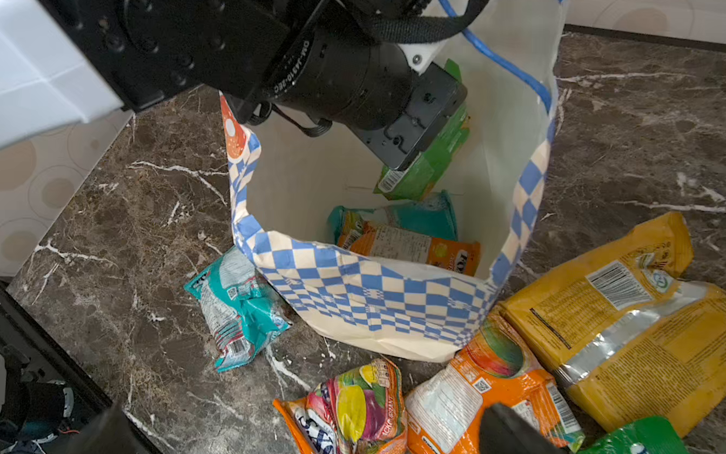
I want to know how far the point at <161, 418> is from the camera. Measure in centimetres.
Roughly 41.8cm.
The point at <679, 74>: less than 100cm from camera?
Yes.
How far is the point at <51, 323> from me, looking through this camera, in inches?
Roughly 19.2in.
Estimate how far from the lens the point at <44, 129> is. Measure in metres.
Roughly 0.121m.
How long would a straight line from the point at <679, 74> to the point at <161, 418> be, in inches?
Roughly 29.1in.
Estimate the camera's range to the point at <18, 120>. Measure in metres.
Roughly 0.114m.
